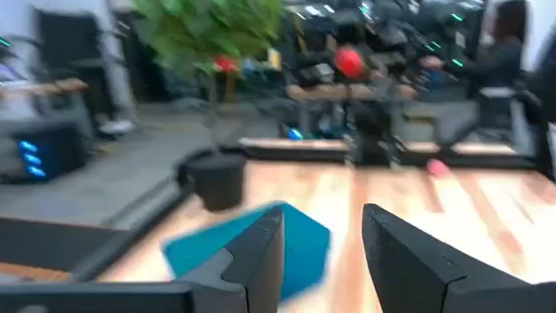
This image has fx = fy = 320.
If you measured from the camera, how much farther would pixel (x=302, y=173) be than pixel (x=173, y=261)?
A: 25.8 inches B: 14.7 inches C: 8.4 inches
B
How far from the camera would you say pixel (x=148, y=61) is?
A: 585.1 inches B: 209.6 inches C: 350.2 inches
B
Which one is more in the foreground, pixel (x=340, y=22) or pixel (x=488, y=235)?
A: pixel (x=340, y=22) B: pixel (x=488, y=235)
B
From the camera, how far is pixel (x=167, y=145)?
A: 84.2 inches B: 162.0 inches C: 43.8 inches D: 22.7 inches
B
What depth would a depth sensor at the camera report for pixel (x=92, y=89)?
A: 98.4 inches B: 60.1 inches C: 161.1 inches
C
